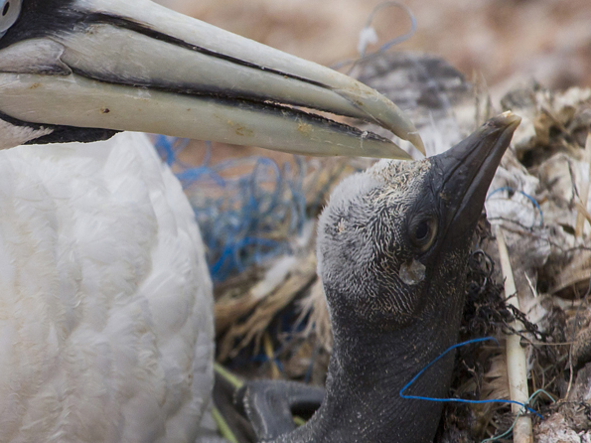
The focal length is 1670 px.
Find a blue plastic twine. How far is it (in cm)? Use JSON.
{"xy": [454, 397], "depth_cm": 39.3}
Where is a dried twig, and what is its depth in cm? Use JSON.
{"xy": [519, 427], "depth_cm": 36.5}
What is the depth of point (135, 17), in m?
0.314
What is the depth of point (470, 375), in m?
0.395
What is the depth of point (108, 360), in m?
0.366
